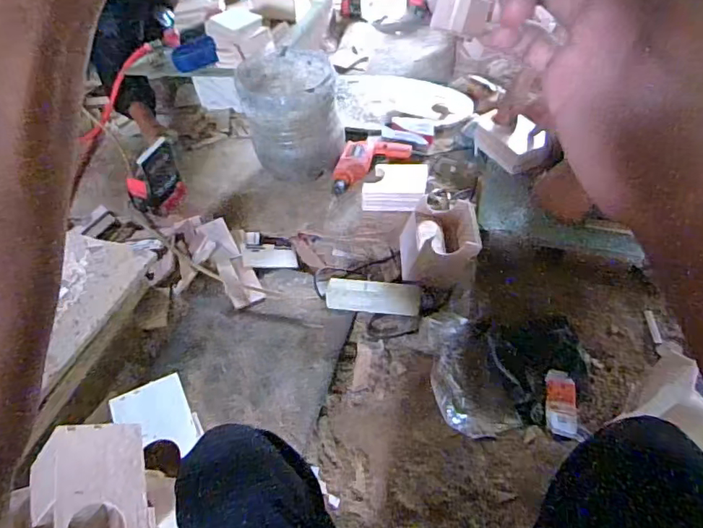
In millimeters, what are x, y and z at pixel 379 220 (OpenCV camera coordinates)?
(69, -105, 1253)

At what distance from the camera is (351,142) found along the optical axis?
139.4 cm

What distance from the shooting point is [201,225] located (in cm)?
126.9

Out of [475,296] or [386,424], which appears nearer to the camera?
[386,424]

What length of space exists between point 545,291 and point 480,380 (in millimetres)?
233

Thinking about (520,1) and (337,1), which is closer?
(520,1)

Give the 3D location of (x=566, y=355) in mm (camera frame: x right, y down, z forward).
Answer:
(418, 178, 1001)

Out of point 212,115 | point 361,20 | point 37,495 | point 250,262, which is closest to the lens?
point 37,495

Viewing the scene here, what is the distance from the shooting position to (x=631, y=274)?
3.156 ft

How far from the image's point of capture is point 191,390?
978 millimetres

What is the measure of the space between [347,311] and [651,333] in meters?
0.584

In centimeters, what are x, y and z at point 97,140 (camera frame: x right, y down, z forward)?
(-75.9, -36.8, 154.5)

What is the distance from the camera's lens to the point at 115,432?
0.712 m

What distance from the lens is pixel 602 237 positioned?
993 millimetres

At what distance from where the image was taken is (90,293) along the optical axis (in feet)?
3.165

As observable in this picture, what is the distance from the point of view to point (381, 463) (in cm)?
90.3

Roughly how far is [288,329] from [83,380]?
389mm

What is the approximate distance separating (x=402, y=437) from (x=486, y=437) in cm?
14.8

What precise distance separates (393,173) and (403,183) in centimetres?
3.6

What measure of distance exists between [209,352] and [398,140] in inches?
30.93

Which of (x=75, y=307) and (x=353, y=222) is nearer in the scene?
(x=75, y=307)

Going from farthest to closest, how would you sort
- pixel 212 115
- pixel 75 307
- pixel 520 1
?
pixel 212 115 > pixel 75 307 > pixel 520 1

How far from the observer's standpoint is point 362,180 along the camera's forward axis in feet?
4.296
